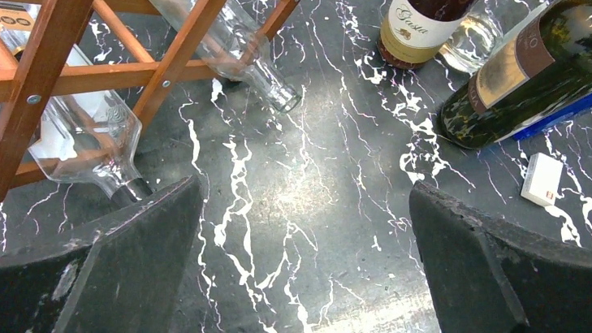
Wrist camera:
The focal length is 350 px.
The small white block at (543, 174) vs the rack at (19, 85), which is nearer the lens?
the rack
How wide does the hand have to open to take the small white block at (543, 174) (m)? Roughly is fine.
0.04 m
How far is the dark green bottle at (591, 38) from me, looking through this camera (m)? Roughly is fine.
0.24 m
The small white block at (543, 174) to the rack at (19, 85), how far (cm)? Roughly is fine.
49 cm
